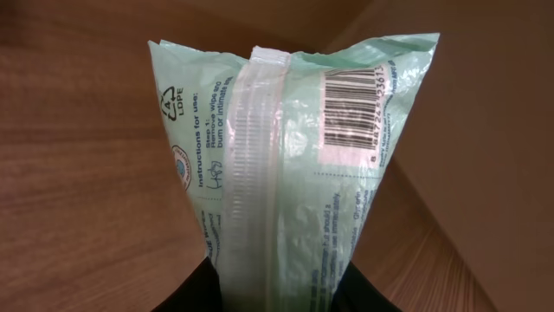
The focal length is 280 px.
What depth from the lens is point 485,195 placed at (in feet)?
1.937

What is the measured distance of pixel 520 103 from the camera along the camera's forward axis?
540 millimetres

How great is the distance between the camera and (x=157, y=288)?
199 mm

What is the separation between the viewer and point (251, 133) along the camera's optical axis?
6.3cm

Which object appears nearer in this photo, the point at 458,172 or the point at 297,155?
the point at 297,155

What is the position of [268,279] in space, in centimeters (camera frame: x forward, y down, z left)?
(6.6, 2.9, 0.2)

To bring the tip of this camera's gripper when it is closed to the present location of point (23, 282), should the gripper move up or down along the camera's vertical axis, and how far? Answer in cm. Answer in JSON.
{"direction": "down", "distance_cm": 3.7}

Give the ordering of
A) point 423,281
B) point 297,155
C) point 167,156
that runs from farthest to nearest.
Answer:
point 423,281 > point 167,156 > point 297,155

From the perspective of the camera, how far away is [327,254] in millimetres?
64

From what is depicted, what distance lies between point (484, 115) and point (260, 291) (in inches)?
26.68

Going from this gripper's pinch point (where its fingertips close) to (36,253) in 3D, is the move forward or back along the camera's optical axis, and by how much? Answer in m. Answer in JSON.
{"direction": "forward", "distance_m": 0.072}

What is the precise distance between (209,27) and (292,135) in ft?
1.487

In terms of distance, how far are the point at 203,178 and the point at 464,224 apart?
2.349 ft

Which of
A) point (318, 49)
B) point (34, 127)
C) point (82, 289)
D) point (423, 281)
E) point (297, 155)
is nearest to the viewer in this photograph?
point (297, 155)

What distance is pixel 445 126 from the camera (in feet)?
2.033

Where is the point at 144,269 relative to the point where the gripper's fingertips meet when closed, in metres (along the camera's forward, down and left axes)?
(0.105, 0.047, 0.095)

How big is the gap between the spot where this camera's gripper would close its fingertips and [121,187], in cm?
17.6

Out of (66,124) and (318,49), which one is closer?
(66,124)

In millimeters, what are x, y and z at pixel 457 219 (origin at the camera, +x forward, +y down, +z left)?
(625, 140, -404)

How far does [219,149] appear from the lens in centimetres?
6.4

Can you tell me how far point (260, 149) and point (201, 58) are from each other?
0.032 meters

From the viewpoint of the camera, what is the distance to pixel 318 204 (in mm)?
63

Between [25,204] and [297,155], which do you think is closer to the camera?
[297,155]

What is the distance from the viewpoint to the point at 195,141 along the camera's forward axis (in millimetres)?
66

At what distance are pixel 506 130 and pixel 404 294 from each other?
408 mm

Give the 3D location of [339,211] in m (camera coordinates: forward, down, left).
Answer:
(0.063, 0.012, -0.014)

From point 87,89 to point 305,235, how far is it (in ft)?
0.880
